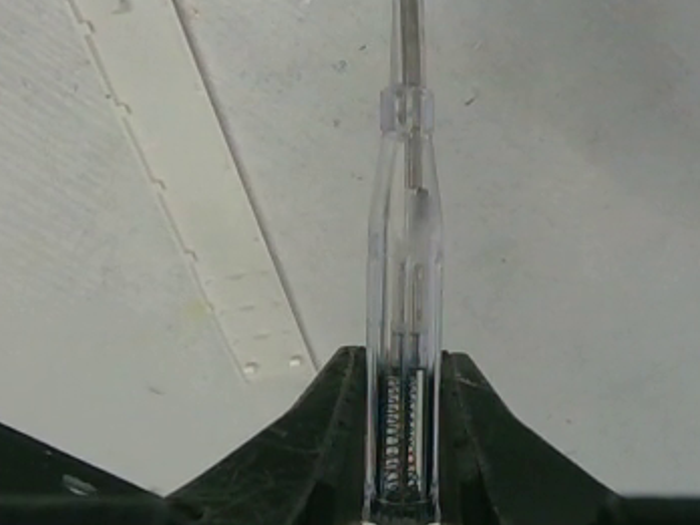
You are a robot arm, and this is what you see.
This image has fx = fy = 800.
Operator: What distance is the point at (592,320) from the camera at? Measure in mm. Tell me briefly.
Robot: About 273 mm.
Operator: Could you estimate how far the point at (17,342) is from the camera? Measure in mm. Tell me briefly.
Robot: It's about 299 mm away.
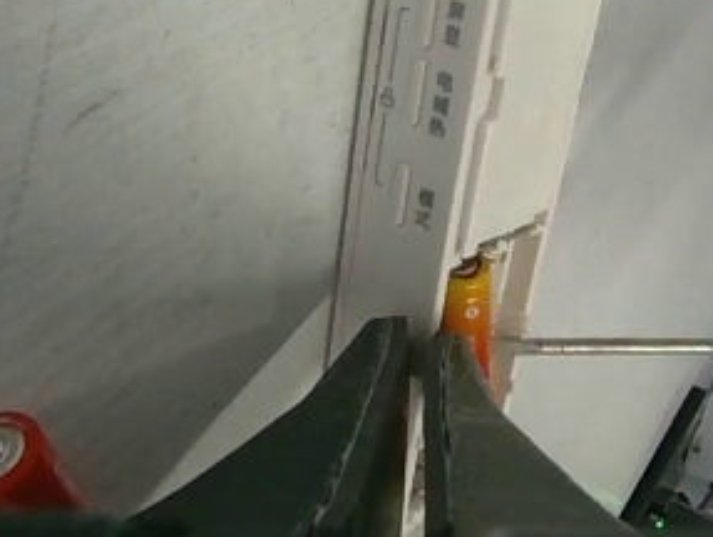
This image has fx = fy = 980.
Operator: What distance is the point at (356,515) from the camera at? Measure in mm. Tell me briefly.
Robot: About 80 mm.
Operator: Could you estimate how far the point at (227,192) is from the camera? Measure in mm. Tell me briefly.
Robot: It's about 129 mm away.
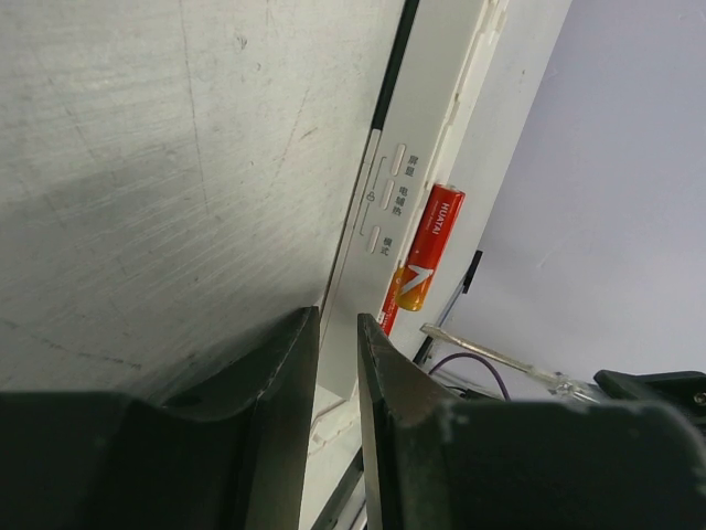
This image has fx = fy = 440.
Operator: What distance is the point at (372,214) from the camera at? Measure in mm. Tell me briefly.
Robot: About 142 mm.
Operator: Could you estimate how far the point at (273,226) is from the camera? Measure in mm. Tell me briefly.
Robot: It's about 107 mm away.
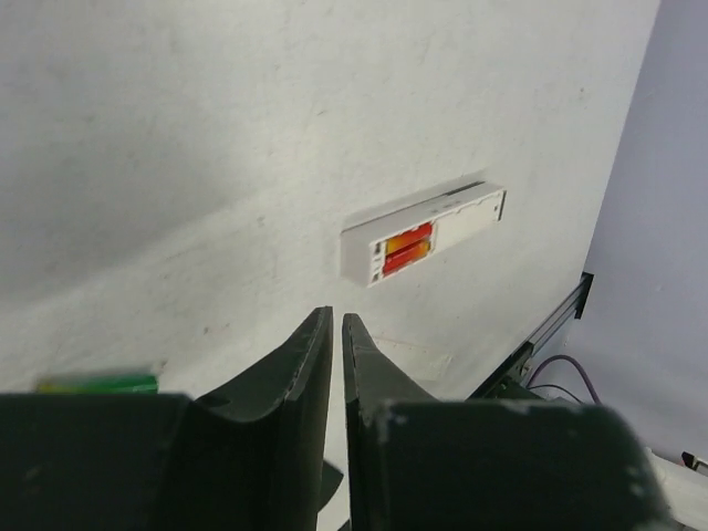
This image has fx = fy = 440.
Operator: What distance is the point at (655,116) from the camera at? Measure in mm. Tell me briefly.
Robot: About 567 mm.
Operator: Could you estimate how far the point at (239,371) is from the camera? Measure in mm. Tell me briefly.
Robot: It's about 228 mm away.
